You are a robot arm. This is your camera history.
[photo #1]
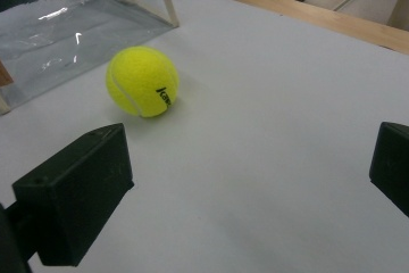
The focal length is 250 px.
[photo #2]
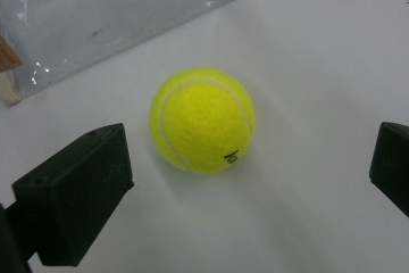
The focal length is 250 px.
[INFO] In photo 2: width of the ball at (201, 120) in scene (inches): 2.5
